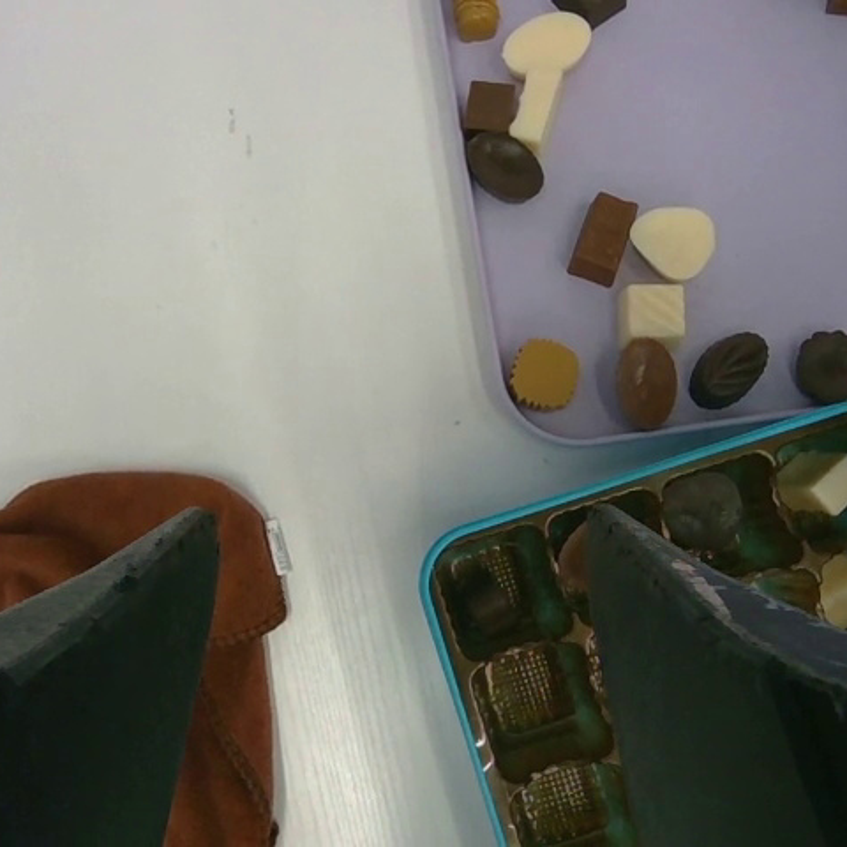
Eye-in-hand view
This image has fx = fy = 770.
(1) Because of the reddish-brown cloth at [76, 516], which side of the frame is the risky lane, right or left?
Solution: left
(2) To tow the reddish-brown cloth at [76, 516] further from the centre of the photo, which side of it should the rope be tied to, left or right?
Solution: left
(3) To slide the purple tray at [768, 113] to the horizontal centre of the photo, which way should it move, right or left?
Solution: left
